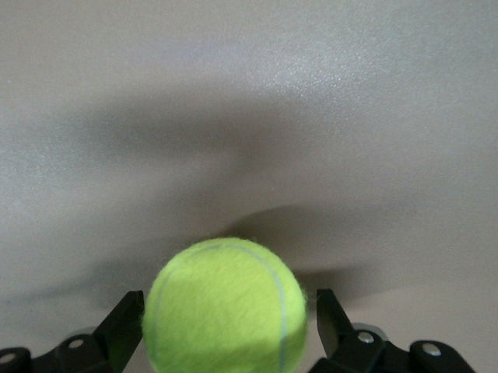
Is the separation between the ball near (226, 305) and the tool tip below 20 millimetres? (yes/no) No.
